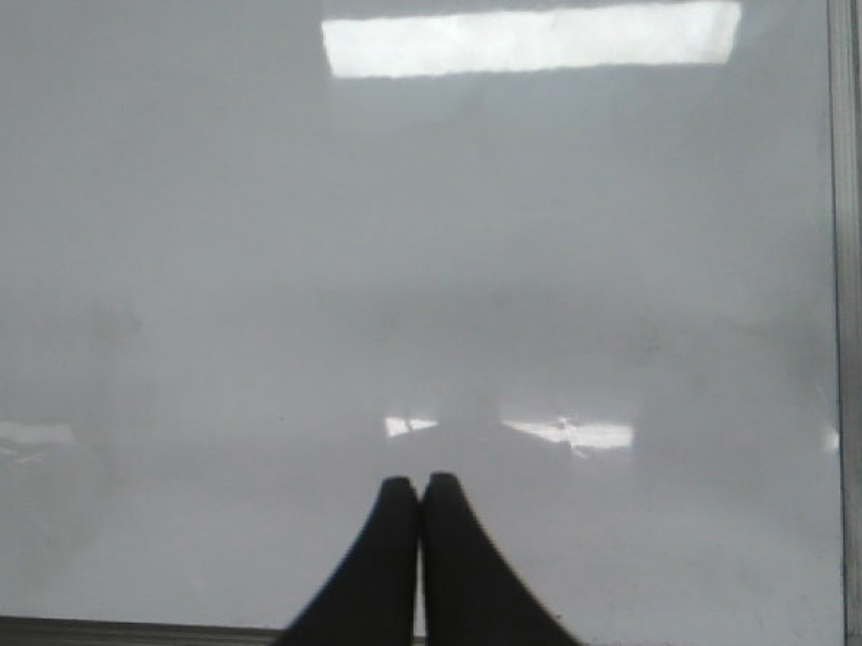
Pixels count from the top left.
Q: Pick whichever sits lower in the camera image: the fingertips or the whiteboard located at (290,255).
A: the fingertips
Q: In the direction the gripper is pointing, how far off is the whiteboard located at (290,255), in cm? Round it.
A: 22 centimeters
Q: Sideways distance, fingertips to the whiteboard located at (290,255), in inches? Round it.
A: 2 inches to the left
